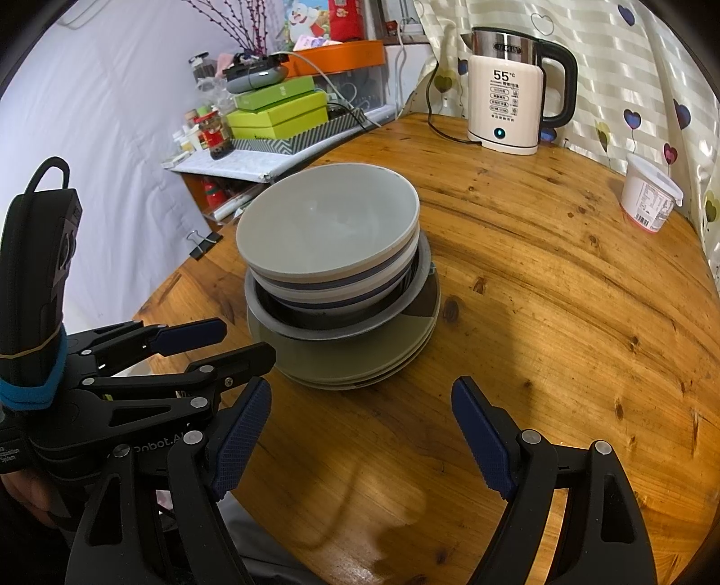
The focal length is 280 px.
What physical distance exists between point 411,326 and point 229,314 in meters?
0.180

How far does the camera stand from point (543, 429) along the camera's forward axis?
0.146 meters

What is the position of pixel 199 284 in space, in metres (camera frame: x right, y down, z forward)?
(-0.192, -0.026, 0.292)

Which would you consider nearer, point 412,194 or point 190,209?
point 412,194

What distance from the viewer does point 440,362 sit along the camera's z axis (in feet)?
0.631

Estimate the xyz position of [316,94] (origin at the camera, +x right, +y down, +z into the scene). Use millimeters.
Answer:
(-93, -459, 470)

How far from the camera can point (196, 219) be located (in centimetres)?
100.3

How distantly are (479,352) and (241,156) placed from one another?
0.658 meters

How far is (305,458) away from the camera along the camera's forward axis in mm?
165

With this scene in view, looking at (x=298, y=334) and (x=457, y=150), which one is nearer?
(x=298, y=334)

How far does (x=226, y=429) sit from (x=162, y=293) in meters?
0.318

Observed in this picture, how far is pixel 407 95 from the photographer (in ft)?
2.016

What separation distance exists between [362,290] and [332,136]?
53.7 cm

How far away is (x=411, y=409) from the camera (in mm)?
176

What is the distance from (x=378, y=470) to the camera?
154mm

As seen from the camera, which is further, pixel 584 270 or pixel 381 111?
pixel 381 111

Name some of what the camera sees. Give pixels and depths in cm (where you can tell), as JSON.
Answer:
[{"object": "cream electric kettle", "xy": [508, 103], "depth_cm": 31.3}, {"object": "white plastic tub", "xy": [648, 198]}]

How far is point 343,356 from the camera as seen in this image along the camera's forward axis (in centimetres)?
17.1
